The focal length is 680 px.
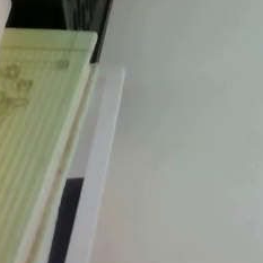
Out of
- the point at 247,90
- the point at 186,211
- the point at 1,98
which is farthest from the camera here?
the point at 247,90

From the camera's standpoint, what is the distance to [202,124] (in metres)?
0.377

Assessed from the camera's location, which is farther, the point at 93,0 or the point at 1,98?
the point at 93,0

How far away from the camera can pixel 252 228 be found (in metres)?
0.320

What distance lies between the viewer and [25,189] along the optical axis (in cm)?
23.4

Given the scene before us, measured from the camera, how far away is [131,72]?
41.7 centimetres

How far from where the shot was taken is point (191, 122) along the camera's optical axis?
1.243ft

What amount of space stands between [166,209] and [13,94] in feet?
0.332

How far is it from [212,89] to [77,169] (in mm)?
139

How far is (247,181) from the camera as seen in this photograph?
343 millimetres

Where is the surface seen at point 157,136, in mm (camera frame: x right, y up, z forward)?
(14, -2, 373)

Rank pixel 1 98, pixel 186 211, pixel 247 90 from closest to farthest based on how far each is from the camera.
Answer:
pixel 1 98 → pixel 186 211 → pixel 247 90

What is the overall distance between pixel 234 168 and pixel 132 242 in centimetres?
6.9

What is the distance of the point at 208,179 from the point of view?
0.346 meters

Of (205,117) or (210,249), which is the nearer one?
(210,249)

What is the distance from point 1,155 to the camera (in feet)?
0.812

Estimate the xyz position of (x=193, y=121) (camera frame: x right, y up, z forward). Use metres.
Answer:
(0.035, 0.006, 0.380)

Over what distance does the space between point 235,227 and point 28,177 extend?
0.122m

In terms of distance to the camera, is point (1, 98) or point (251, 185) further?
point (251, 185)

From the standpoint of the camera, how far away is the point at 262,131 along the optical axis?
1.212ft

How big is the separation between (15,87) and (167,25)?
19.5 cm

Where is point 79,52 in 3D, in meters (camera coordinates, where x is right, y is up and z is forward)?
(-0.022, 0.034, 0.296)
